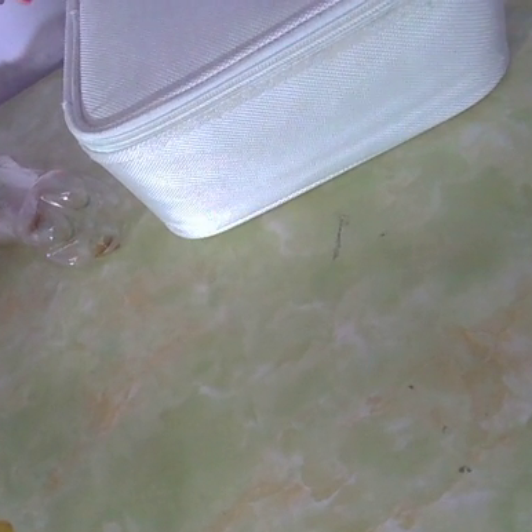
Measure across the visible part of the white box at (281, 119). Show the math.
Actual size ~ 19.5 cm
Edge pixels: (66, 119), (445, 119)
Size in pixels = 445 - 66 = 379 px
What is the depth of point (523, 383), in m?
0.22
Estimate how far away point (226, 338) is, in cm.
29.2
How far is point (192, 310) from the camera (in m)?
0.31
